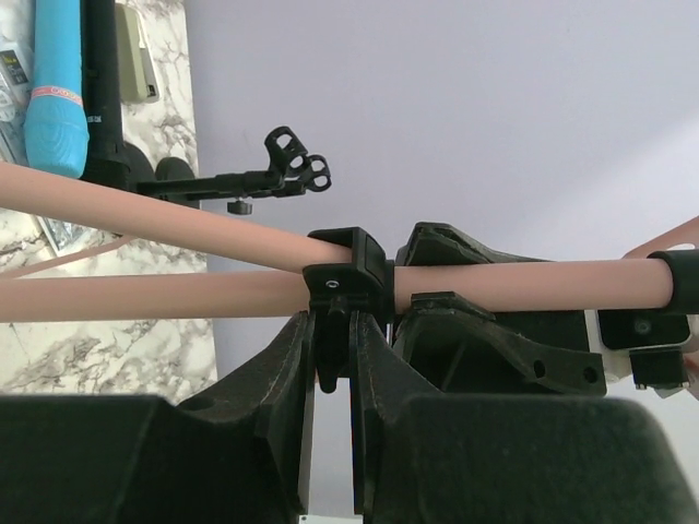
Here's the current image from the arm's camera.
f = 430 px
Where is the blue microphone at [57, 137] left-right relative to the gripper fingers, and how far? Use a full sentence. Laterally, the blue microphone at [57, 137] lies away from the gripper tips by 23.2 cm left.
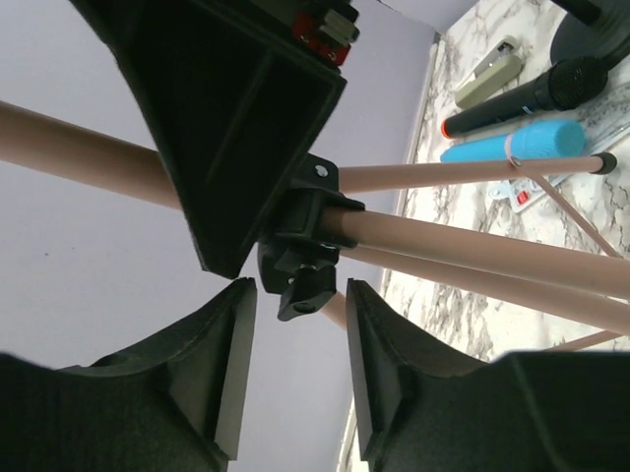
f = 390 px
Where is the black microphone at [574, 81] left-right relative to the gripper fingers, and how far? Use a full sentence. Laterally, the black microphone at [574, 81] lies away from the gripper tips by 25.3 cm right.
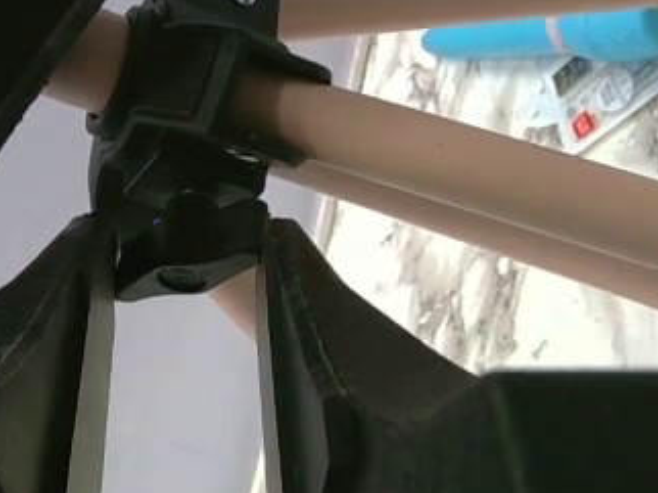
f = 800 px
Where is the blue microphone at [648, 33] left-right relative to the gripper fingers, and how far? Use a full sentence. Laterally, the blue microphone at [648, 33] lies away from the gripper tips by 20.6 cm right.
